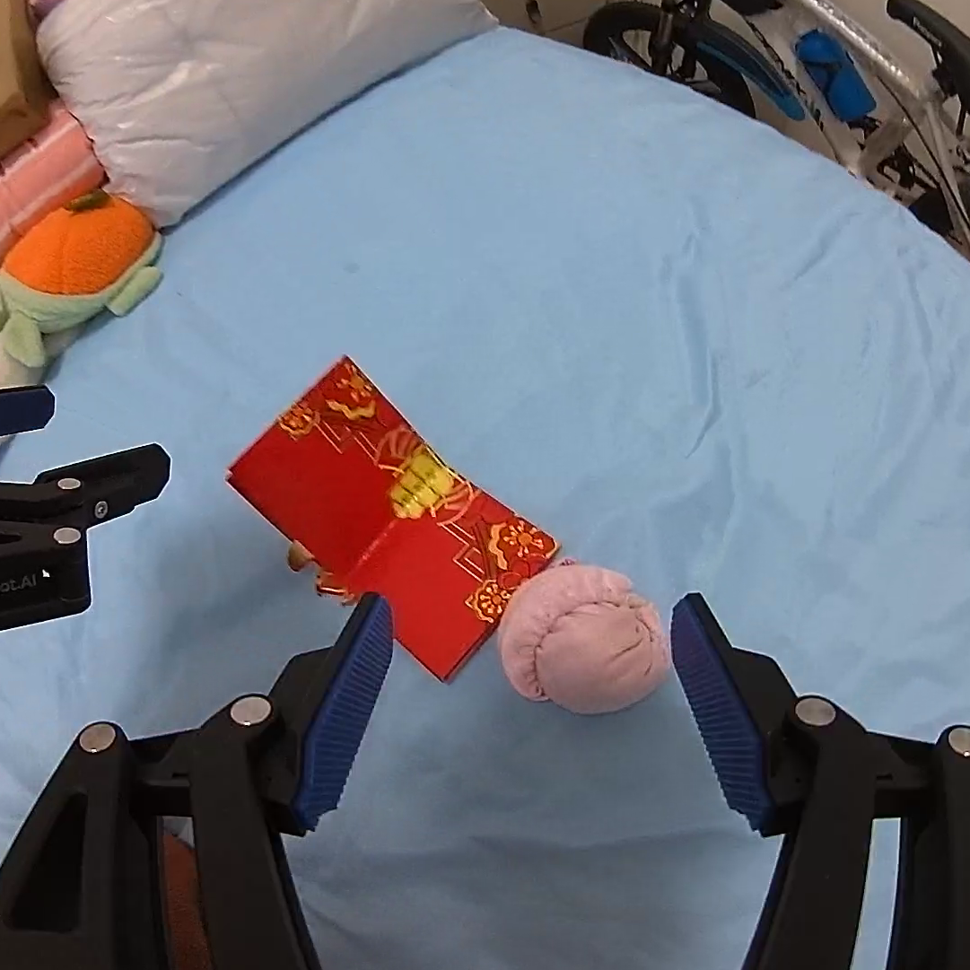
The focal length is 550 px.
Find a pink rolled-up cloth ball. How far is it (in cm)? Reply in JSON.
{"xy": [582, 651], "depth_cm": 20.6}
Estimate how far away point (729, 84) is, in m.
0.789
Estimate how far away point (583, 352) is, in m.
0.320
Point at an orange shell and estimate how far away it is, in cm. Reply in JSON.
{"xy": [75, 266], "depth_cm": 34.3}
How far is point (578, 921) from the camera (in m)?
0.190
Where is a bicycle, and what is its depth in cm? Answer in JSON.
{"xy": [891, 68], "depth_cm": 46.3}
